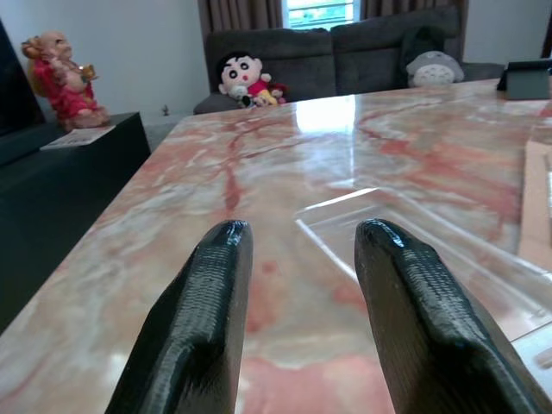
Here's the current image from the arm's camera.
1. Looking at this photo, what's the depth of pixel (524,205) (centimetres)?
28.4 cm.
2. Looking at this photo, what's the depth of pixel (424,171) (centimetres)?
38.9 cm.
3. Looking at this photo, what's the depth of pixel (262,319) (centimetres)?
21.8 cm.
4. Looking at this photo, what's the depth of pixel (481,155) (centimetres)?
41.3 cm.
